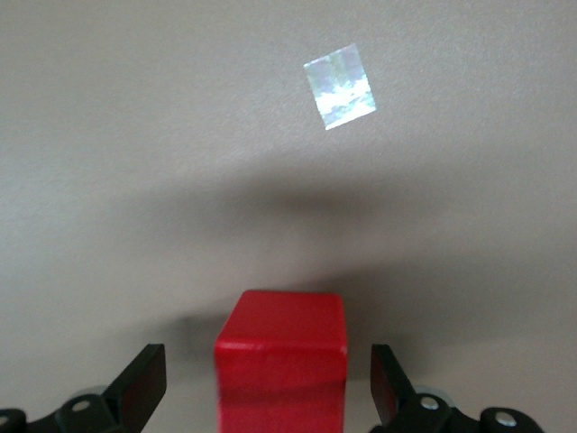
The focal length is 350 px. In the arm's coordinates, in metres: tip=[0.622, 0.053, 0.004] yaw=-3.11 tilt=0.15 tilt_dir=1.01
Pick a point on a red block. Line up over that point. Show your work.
Red block: pixel (281, 342)
Going straight down, the gripper lands at: (269, 352)
Error right in the picture ≈ 0.010 m
Error up in the picture ≈ 0.024 m
Picture right, in the arm's axes = (cos(yaw), sin(yaw)) = (cos(-3.11), sin(-3.11)) = (-1.000, -0.032)
Picture up, in the arm's axes = (-sin(yaw), cos(yaw)) = (0.032, -1.000)
Move = error right × picture right + error up × picture up = 0.010 × (-1.000, -0.032) + 0.024 × (0.032, -1.000) = (-0.009, -0.024) m
Target = tip + move = (0.622, 0.053) + (-0.009, -0.024) = (0.613, 0.029) m
Distance to move = √((-0.009)² + (-0.024)²) = 0.026 m
Lined up to begin with (within 0.02 m)? 0.026 ≥ 0.02, so no
